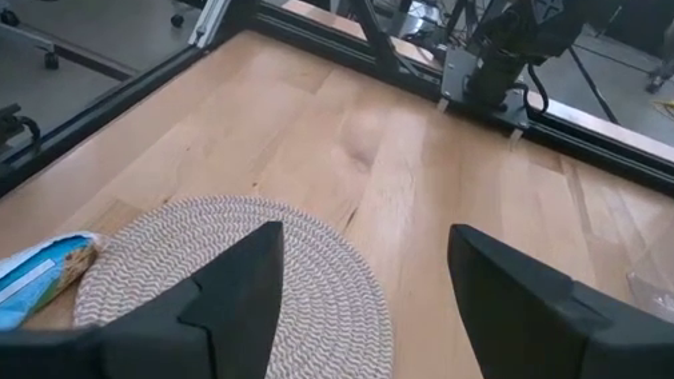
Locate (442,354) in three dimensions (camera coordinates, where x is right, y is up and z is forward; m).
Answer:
(0.073, -0.113, 0.303)

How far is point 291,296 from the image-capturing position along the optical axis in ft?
0.961

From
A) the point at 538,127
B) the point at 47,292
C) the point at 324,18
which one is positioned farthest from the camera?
the point at 324,18

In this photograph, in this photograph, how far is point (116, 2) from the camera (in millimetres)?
2418

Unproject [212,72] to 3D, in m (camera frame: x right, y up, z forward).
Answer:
(-0.144, 0.135, 0.496)

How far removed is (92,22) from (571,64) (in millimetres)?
3822

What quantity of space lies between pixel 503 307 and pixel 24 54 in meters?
2.291

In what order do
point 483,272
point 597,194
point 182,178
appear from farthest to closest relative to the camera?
point 597,194 > point 182,178 > point 483,272

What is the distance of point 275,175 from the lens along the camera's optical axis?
15.45 inches

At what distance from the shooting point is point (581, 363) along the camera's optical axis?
6.2 centimetres

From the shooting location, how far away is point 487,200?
460mm

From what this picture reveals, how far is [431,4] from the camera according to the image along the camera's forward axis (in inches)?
127.52

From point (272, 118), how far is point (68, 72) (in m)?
1.773

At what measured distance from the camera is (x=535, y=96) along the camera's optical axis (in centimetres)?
65.5

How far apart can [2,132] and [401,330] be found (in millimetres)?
310

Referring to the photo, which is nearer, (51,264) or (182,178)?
(51,264)

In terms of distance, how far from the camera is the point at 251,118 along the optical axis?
450 millimetres

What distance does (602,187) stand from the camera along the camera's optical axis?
1.837 ft

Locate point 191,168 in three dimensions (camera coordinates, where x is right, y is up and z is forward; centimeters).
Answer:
(-12.4, 1.8, 36.7)

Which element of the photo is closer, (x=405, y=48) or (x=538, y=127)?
(x=538, y=127)

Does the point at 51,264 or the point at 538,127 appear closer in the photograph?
the point at 51,264

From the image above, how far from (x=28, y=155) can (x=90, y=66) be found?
1.859 m

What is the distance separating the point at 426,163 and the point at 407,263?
0.510 ft
